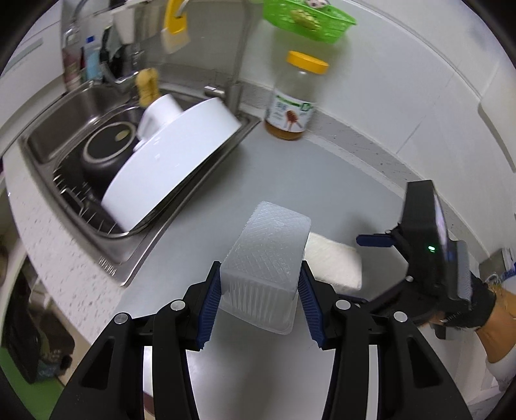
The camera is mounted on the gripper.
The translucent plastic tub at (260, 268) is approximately 0.04m in width.
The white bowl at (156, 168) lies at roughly 0.16m from the camera.
